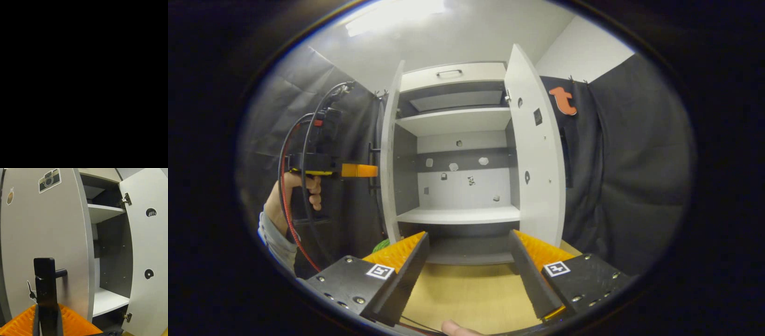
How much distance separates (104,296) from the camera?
58.4 cm

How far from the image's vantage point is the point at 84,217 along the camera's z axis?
12.7 centimetres

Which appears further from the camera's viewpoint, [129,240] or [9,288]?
[129,240]

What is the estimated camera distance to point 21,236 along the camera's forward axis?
18.9 cm

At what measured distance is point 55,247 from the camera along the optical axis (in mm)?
146

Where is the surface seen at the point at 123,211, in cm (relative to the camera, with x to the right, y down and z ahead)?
(18.5, -19.1, 49.3)

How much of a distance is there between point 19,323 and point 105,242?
0.63 m

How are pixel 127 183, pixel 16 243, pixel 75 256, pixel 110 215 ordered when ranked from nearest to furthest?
pixel 75 256
pixel 16 243
pixel 127 183
pixel 110 215

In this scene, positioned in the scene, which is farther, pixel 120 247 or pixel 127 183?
pixel 120 247

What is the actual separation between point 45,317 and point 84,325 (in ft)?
0.15

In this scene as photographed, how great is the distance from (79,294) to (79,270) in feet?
0.10

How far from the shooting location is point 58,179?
139 mm

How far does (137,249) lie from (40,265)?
437 millimetres

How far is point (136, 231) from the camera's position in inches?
17.75

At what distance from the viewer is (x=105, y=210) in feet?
1.55

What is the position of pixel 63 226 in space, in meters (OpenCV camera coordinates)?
(-0.023, -0.034, 0.140)

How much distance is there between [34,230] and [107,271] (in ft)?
1.86

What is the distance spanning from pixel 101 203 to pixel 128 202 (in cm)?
21.4

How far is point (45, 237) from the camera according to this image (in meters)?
0.15

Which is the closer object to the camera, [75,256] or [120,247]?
[75,256]

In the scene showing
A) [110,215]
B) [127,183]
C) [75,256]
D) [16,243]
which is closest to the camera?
[75,256]

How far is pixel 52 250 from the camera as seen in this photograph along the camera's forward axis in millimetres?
149

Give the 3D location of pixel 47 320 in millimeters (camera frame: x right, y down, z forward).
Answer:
(-33, 84, 108)
